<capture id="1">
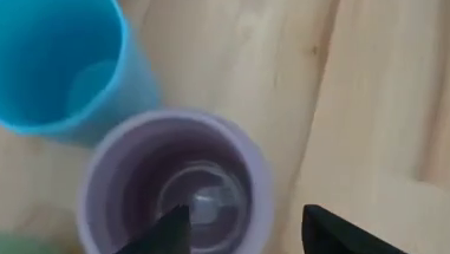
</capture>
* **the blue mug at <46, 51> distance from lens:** 23.3 centimeters
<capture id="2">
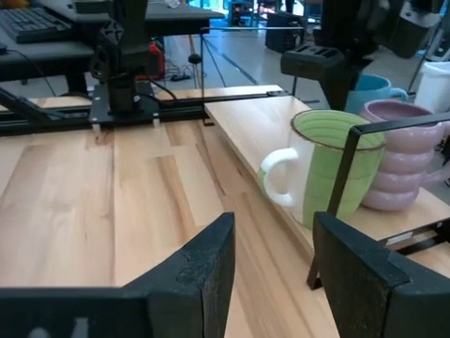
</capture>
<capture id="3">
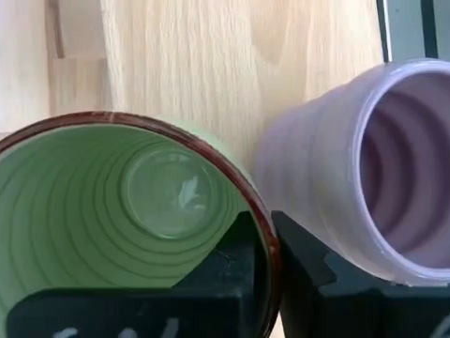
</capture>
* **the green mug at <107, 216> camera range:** 15.4 centimeters
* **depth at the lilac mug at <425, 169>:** 13.6 centimeters
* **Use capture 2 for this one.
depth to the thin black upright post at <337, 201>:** 23.5 centimeters
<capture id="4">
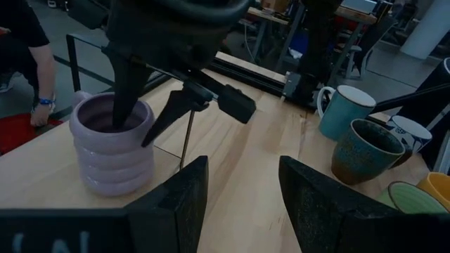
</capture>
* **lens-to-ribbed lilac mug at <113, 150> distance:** 22.8 centimeters
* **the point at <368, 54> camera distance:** 251.5 centimeters
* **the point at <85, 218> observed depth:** 3.5 centimeters
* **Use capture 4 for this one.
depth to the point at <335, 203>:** 6.3 centimeters
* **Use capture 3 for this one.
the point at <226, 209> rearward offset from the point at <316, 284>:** 12.3 centimeters
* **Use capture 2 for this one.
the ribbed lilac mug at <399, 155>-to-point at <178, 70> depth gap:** 293.2 centimeters
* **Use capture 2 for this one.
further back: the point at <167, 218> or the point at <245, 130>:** The point at <245, 130>
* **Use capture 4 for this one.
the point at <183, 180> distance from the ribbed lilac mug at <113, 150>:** 18.0 centimeters
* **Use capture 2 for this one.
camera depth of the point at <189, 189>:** 43.8 centimeters
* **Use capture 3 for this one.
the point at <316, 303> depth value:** 6.0 centimeters
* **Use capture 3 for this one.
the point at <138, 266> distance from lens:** 15.0 centimeters
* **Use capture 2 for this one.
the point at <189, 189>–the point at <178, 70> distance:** 300.7 centimeters
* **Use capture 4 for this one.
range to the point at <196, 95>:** 19.8 centimeters
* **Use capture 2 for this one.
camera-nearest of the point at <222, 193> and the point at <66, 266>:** The point at <66, 266>
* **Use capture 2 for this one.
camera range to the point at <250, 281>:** 30.8 centimeters
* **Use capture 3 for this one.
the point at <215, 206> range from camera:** 18.4 centimeters
